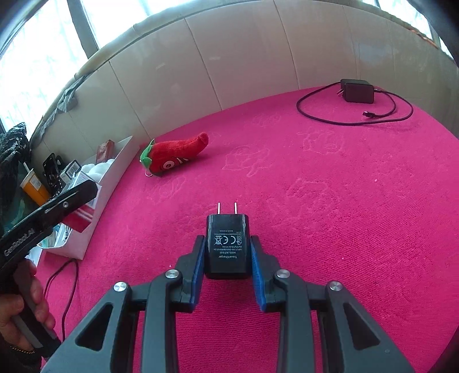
> I need the black charger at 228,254 at the box at 128,148. Do I move it left or right in the picture?
left
> Picture-wise, is the box at 128,148 up or down from the black charger?
up
> Is the black charger narrow enough to be grasped by fingers that can open only to 4 centimeters?
Yes
> Along the camera's depth axis, is the box at 128,148 farther or closer than the black charger?
farther
